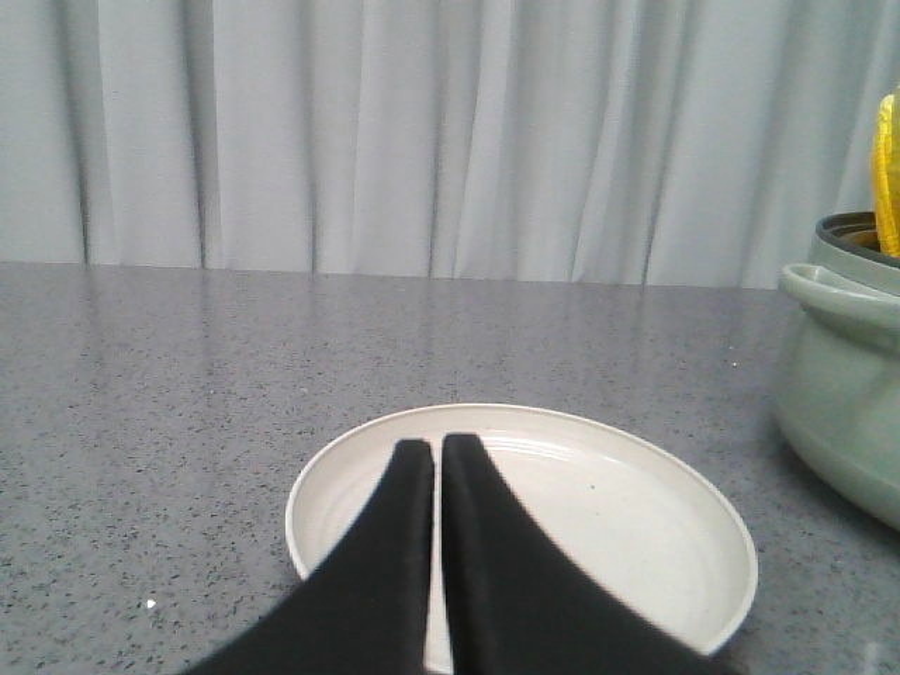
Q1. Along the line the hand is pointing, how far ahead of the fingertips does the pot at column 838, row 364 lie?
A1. Approximately 198 mm

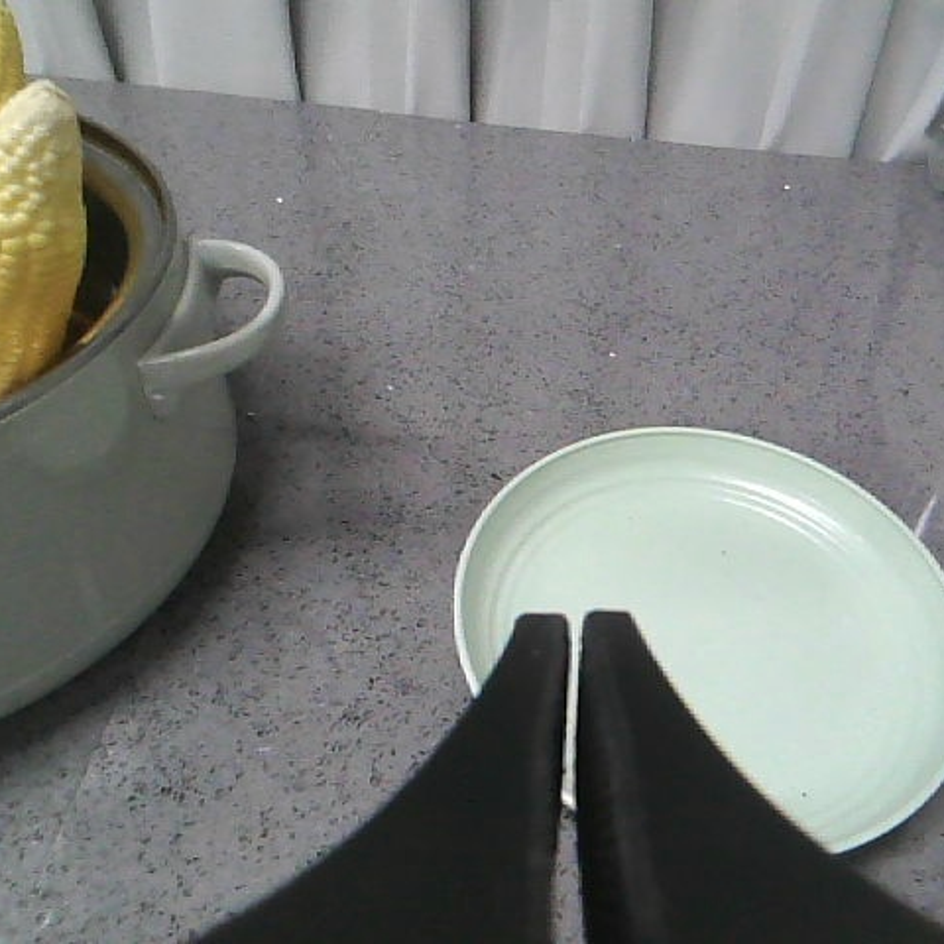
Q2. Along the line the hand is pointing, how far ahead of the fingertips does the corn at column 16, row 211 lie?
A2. Approximately 154 mm

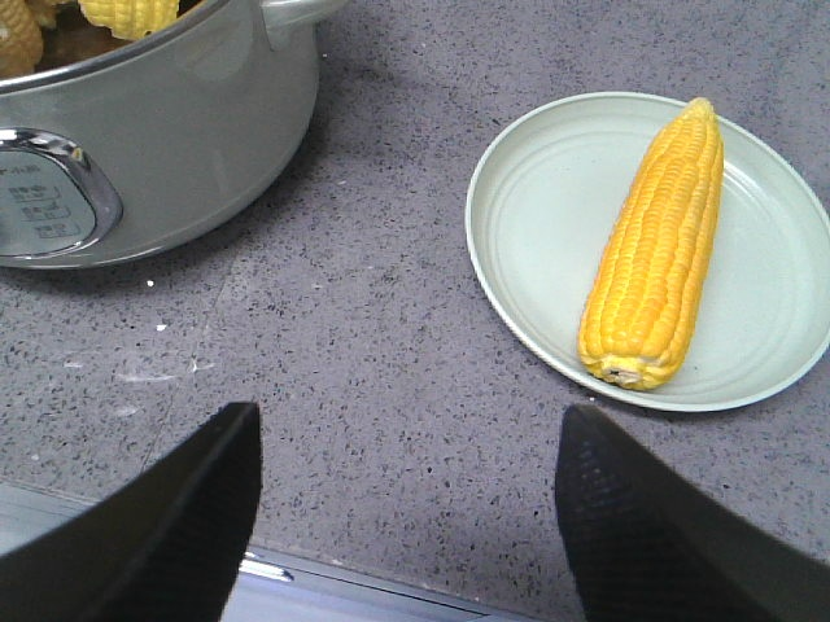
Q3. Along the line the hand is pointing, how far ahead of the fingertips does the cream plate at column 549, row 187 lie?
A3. Approximately 268 mm

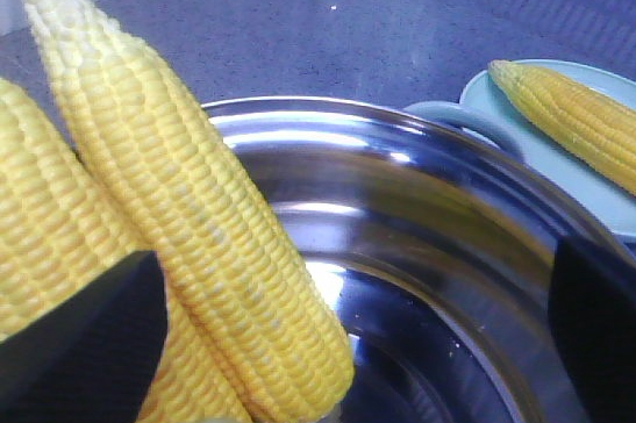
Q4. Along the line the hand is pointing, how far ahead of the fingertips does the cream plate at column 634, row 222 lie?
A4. Approximately 244 mm

